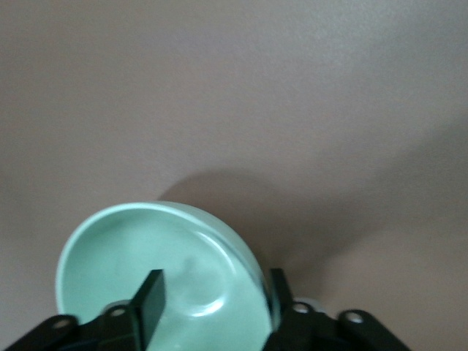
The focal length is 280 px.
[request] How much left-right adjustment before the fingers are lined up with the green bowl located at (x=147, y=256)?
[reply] Maybe 5 centimeters left.
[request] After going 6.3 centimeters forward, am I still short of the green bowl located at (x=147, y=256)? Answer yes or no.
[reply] No.
